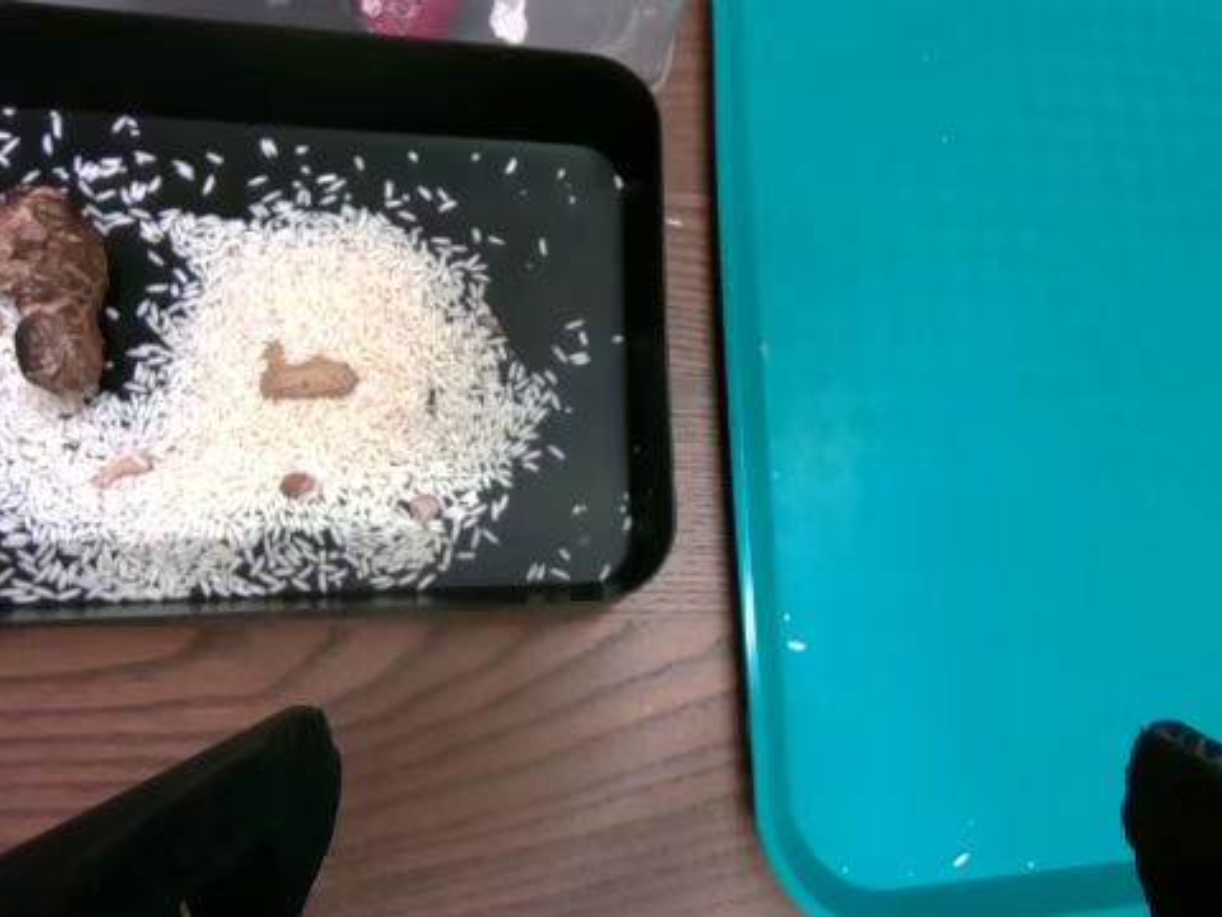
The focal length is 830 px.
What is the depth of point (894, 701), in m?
0.29
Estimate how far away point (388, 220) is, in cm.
29.2
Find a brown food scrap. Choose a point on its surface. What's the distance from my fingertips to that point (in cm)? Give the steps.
Where the fingertips would meet: at (726, 754), depth ≈ 9.5 cm
Brown food scrap: at (34, 250), depth ≈ 24.2 cm
Forward = object depth - fingertip depth = 24.2 - 9.5 = 14.7 cm
Right of the fingertips ≈ -20.7 cm
Down from the fingertips ≈ -9.6 cm
Straight-line distance = √(forward² + right² + down²) = √(14.7² + (-20.7)² + (-9.6)²) = 27.1 cm
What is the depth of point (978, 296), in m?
0.33
